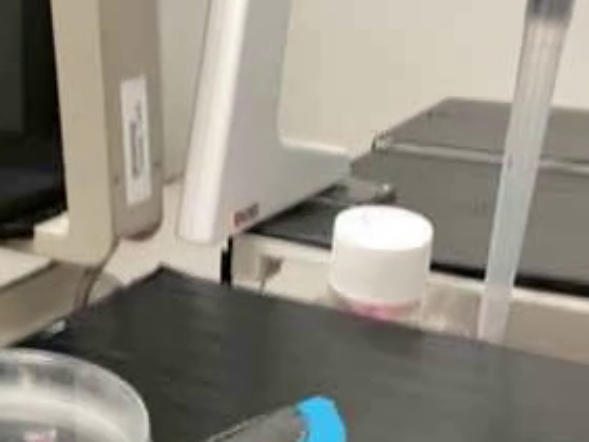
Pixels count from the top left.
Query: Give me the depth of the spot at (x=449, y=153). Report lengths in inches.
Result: 26.0 inches
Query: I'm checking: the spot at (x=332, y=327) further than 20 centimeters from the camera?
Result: yep
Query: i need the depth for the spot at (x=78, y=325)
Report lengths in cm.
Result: 34.9 centimeters
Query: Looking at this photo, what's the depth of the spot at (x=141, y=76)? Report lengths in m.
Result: 0.410 meters
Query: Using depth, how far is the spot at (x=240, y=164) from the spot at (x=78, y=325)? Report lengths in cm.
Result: 11.8 centimeters
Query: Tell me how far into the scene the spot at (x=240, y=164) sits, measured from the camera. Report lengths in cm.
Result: 43.2 centimeters
